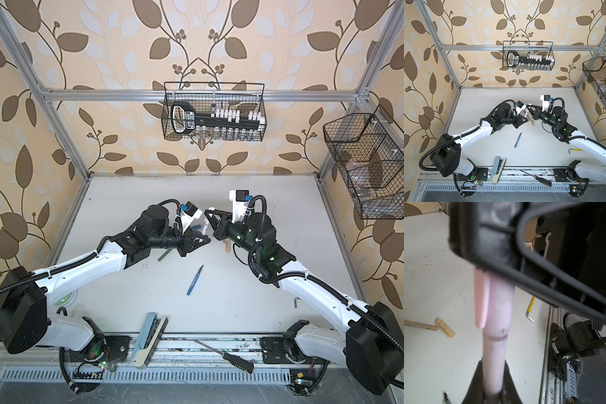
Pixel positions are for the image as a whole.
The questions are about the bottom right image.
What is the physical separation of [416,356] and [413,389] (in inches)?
2.10

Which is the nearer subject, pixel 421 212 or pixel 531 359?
pixel 531 359

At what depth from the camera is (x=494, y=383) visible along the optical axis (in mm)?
65

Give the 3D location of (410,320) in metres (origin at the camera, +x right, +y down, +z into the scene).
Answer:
(-0.223, 0.039, 0.242)

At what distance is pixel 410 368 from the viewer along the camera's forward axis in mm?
204

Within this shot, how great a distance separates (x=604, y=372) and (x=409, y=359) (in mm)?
699

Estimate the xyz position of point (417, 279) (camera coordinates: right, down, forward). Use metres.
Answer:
(-0.254, -0.063, 0.298)

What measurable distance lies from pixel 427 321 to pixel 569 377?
1.553 feet

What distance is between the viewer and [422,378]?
0.21m

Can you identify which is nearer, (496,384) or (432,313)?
(496,384)

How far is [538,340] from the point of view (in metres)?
0.43

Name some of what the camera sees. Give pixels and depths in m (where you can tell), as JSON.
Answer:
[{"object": "tan cap", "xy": [445, 327], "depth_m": 0.267}, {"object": "pale pink cap", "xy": [499, 306]}, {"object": "pale pink pen", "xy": [493, 355]}, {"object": "tan pen", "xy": [409, 323], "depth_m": 0.231}]

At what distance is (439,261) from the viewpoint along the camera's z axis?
1.219ft

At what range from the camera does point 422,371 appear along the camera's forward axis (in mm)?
212

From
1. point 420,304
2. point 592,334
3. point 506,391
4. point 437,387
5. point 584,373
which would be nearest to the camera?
point 506,391

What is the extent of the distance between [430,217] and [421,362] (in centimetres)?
56.4

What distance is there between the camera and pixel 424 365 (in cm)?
21.7

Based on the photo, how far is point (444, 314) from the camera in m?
0.29
